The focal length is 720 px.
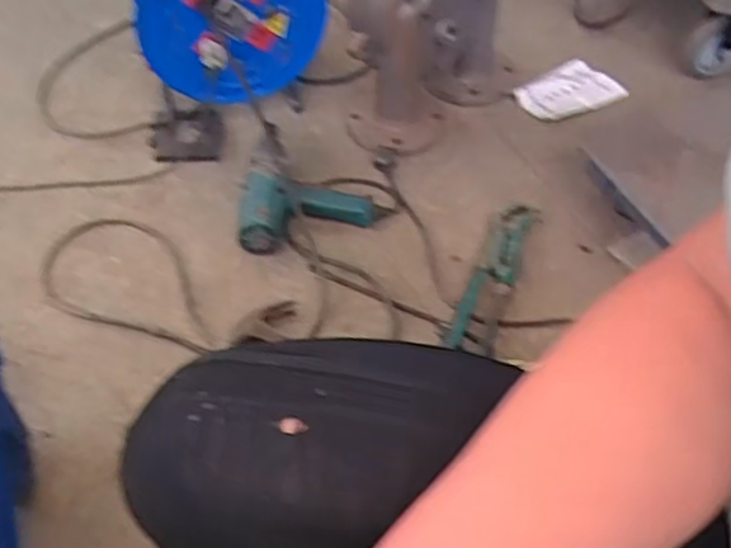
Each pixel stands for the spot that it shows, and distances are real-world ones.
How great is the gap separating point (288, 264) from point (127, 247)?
9.96 inches

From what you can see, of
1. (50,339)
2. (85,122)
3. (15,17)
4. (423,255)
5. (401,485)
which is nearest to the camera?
(401,485)

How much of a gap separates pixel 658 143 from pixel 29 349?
98.4cm

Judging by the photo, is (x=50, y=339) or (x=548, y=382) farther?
(x=50, y=339)

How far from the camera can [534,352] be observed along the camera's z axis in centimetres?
97.3

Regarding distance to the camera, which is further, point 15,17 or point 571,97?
point 15,17

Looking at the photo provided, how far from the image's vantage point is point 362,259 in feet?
3.49

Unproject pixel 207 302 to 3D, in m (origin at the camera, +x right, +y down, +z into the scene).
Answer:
(-0.226, 0.041, 1.022)

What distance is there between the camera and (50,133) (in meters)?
1.27

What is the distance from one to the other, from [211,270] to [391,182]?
0.32 m

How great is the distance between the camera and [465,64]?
126.2cm

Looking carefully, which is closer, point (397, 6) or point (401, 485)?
point (401, 485)

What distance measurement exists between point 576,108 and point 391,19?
41.6 centimetres

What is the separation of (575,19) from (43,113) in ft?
3.42

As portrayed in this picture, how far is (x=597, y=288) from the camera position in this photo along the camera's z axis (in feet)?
3.45

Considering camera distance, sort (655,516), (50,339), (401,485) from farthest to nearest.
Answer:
(50,339) > (401,485) > (655,516)

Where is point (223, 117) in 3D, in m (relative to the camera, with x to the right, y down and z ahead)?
(-0.248, -0.274, 1.253)

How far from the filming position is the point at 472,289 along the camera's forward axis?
1025 mm

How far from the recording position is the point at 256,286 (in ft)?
3.37

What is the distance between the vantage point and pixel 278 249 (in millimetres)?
1056

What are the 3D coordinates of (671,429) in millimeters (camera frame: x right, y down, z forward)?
(139, 71, 338)

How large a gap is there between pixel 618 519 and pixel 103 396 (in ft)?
2.44

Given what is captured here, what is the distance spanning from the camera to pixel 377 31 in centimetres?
112.9
